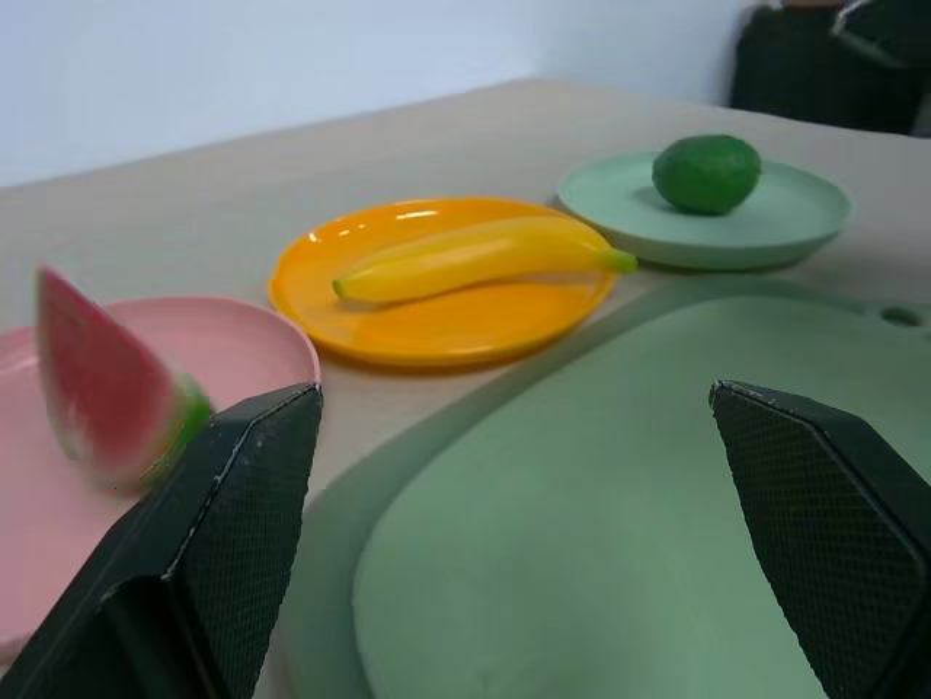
To spot the dark-green fruit seen at x=706, y=175 near the end of an edge-to-edge sweep of the photo, should the sweep begin at the left or right edge?
left

If the image is split into two equal columns numbered 0 and 1 from the left, which holds the dark-green fruit seen at x=706, y=175, column 0 or column 1?
column 1

